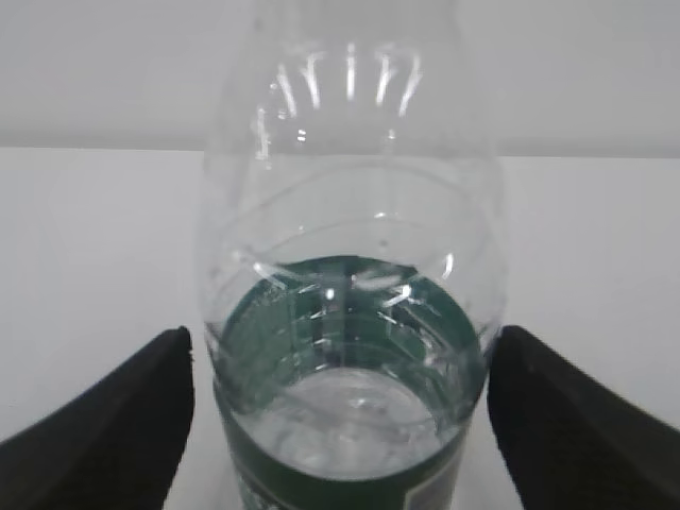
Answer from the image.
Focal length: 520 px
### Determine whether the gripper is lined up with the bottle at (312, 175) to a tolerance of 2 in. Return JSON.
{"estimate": true}

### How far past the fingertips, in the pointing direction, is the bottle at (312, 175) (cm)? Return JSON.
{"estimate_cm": 22.0}

